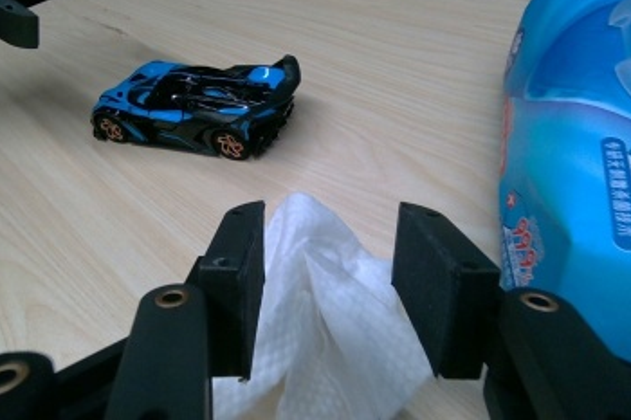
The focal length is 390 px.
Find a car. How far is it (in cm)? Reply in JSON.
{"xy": [201, 109], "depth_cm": 22.7}
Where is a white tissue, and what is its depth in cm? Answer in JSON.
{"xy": [314, 359], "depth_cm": 13.3}
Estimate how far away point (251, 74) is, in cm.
24.1
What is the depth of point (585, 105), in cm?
13.2
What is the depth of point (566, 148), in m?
0.124
